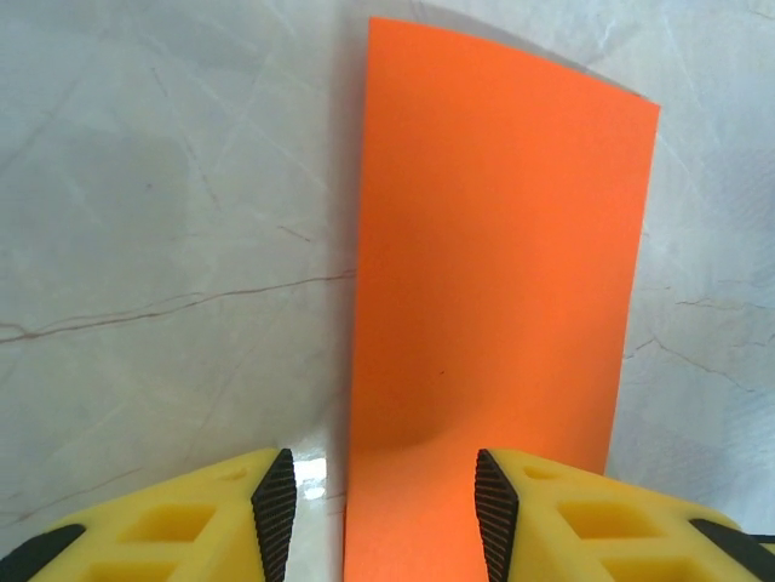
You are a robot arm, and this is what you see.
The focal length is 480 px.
In the gripper's forward direction, the gap from the tips to the thin bright orange paper sheet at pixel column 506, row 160 measures 0.032 m.
The off-center distance of the thin bright orange paper sheet from the gripper centerline is 0.025 m to the right.
